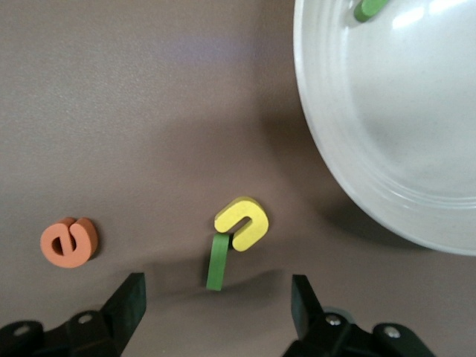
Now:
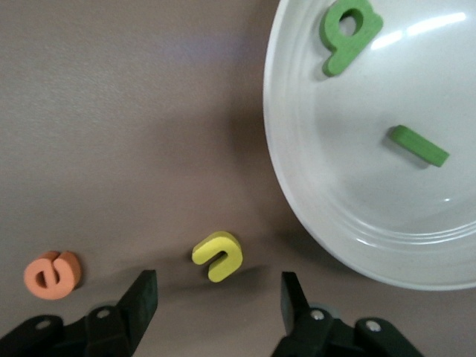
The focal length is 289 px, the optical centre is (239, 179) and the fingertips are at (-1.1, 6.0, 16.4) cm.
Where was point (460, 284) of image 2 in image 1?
out of view
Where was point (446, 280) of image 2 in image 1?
out of view
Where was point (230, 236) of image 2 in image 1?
[254, 200]
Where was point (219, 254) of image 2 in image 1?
[243, 220]
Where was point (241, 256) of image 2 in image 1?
[267, 221]
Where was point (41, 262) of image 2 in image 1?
[57, 227]
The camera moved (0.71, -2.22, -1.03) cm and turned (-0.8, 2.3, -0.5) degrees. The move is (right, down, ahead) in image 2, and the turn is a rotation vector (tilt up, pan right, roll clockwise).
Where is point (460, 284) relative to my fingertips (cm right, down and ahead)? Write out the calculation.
Match in image 1: out of view, so can't triangulate
Depth by eye ≈ 14.9 cm
Right of the camera = (x − centre x) × depth ÷ focal length = (460 − 239) × 14.9 ÷ 289 = 11.4 cm
Down from the camera = (y − centre y) × depth ÷ focal length = (284 − 179) × 14.9 ÷ 289 = 5.4 cm
Offset = (right, down, depth) − fingertips = (11.4, 5.4, 14.9) − (-1.1, 6.0, 16.4) = (12.5, -0.6, -1.5) cm
Is that point where the fingertips would close? no
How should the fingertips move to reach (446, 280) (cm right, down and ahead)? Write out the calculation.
Match in image 1: out of view, so can't triangulate
Depth by eye ≈ 15.1 cm
Right of the camera ≈ 11.0 cm
Down from the camera ≈ 5.3 cm
Offset = (right, down, depth) − fingertips = (11.0, 5.3, 15.1) − (-1.1, 6.0, 16.4) = (12.1, -0.7, -1.3) cm
Is that point where the fingertips would close? no
